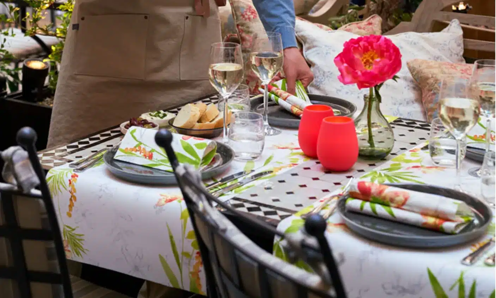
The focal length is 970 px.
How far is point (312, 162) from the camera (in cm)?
209.3
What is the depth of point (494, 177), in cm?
187.8
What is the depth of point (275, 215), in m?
1.789
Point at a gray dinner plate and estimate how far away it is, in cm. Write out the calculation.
Position in the image: (417, 232)
Edges: (346, 225), (490, 220)
Apparent span = √((490 - 346)² + (225 - 220)²) = 144 px
Actual span ≈ 24.9 cm
Depth = focal length · actual span / apparent span = 970 · 24.9 / 144 = 167.7 cm
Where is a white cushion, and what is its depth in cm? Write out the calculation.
Position in the image: (390, 90)
Edges: (307, 61), (463, 62)
Apparent span = √((463 - 307)² + (62 - 61)²) = 156 px
Actual span ≈ 55.3 cm
Depth = focal length · actual span / apparent span = 970 · 55.3 / 156 = 343.9 cm
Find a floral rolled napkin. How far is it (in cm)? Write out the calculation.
Position in the image: (409, 207)
Edges: (349, 195), (471, 219)
Apparent span = √((471 - 349)² + (219 - 195)²) = 124 px
Actual span ≈ 21.7 cm
Depth = focal length · actual span / apparent span = 970 · 21.7 / 124 = 169.8 cm
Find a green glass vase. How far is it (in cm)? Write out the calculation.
Position in the image: (373, 131)
Edges: (368, 95), (377, 159)
Apparent span = √((377 - 368)² + (159 - 95)²) = 65 px
Actual span ≈ 14.2 cm
Depth = focal length · actual span / apparent span = 970 · 14.2 / 65 = 211.9 cm
